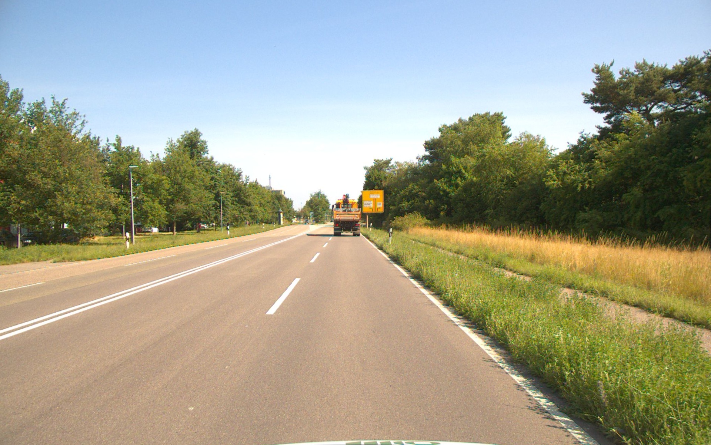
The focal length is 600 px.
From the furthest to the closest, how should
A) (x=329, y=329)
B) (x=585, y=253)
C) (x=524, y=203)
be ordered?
(x=524, y=203) > (x=585, y=253) > (x=329, y=329)

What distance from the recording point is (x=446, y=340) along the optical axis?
25.1 ft

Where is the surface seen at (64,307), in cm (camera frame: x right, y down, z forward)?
(-502, 144, 1014)

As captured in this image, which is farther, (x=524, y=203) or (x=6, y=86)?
(x=524, y=203)

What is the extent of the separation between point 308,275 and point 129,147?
148ft

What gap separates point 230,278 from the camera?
15074 mm

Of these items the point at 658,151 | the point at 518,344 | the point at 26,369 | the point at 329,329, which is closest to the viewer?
the point at 26,369

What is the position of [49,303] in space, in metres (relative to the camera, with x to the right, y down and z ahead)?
(-5.68, 1.47, 10.88)

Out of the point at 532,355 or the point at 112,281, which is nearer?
the point at 532,355

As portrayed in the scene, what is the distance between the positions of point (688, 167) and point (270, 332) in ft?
122

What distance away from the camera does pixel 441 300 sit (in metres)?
11.5

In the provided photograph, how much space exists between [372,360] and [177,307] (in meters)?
4.77

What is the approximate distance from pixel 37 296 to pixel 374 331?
769 cm

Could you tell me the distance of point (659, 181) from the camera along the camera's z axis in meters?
40.4

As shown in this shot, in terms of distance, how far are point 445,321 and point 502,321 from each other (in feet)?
4.06

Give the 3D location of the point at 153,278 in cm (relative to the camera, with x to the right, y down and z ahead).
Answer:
(-532, 145, 1533)

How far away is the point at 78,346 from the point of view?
709 centimetres

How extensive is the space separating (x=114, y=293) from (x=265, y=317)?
432 cm

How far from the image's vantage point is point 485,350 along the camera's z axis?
7.28m

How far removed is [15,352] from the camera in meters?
6.76

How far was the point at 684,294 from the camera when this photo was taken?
11965mm

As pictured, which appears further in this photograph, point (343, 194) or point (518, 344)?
point (343, 194)

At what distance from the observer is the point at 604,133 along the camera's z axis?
2165 inches
